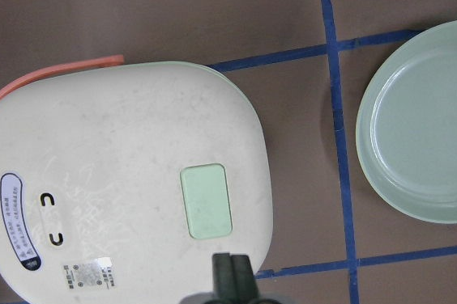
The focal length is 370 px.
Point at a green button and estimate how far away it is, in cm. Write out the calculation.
Location: (203, 182)
Opposite edges: (201, 166), (211, 238)
Span in the image = sqrt((211 - 201)^2 + (238 - 166)^2) = 73 px
Real span ≈ 4.5 cm
Depth = focal length * real span / span in the image = 370 * 4.5 / 73 = 22.8 cm
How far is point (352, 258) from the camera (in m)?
0.421
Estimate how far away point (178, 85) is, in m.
0.212
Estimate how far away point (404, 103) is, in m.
0.371
